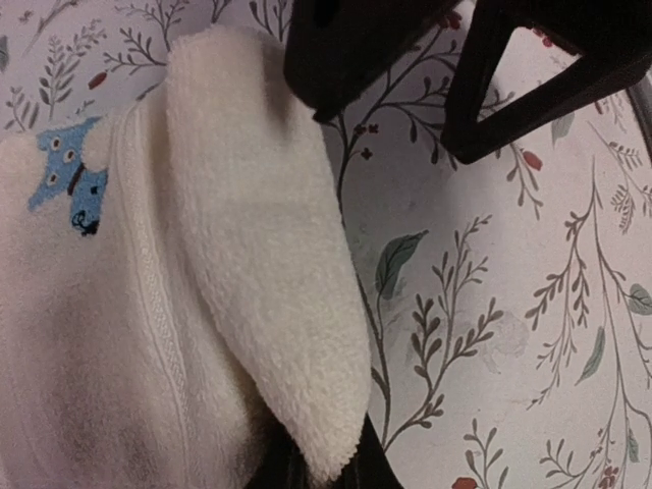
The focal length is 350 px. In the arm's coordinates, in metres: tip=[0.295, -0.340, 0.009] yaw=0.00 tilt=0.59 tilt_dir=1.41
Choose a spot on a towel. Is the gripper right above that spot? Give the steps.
Towel: at (181, 313)
Where the gripper would land: (324, 415)
Gap right in the image ≈ -0.037 m
Gap up in the image ≈ 0.032 m
Image right, in the arm's axes = (cos(yaw), sin(yaw)) = (cos(0.00), sin(0.00)) = (1.000, 0.000)
Image up, in the arm's axes = (-sin(yaw), cos(yaw)) = (0.000, 1.000)
Move = gap right * image right + gap up * image up = -0.037 * (1.000, 0.000) + 0.032 * (0.000, 1.000) = (-0.037, 0.032) m
New position = tip + move = (0.295, -0.340) + (-0.037, 0.032) = (0.258, -0.308) m
Length of the move = sqrt((-0.037)^2 + 0.032^2) = 0.049 m
Lined up (within 0.02 m)? 0.049 >= 0.02, so no
